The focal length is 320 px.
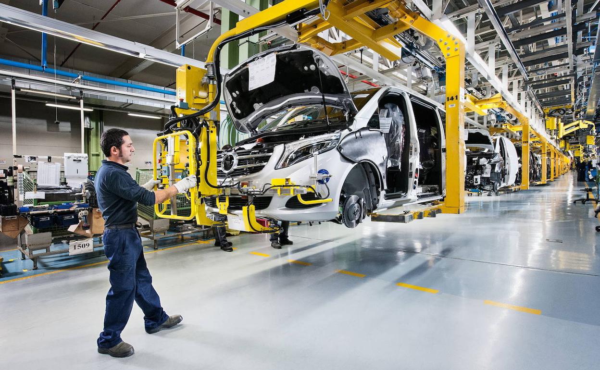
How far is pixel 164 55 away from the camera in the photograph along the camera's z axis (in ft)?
17.5

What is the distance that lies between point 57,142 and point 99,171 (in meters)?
13.4

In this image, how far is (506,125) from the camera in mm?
13445

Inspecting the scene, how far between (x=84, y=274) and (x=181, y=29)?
6.80 m

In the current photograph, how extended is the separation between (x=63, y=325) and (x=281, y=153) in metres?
2.21

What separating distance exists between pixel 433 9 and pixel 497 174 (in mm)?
6295

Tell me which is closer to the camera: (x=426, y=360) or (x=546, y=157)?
(x=426, y=360)

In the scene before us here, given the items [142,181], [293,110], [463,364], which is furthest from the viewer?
[142,181]

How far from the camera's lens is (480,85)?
10609 millimetres

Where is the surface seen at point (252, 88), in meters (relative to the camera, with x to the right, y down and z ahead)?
(-0.52, -1.06, 3.46)

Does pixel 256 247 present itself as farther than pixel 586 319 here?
Yes

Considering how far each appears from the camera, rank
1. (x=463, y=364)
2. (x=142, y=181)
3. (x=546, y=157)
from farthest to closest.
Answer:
(x=546, y=157) > (x=142, y=181) > (x=463, y=364)

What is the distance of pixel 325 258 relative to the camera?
435 centimetres

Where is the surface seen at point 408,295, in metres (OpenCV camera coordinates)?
(1.02, 1.03, 2.96)

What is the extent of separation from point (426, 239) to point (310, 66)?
147 inches

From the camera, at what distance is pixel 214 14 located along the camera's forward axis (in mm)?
4504

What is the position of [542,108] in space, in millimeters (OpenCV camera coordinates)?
(11619, -3681, 15172)

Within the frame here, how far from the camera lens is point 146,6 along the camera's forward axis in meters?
7.64

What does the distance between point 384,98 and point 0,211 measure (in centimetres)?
512

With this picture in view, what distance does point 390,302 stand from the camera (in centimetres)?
280

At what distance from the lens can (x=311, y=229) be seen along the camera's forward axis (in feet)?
22.1

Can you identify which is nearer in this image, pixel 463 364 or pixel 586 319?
pixel 463 364

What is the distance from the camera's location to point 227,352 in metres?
2.02
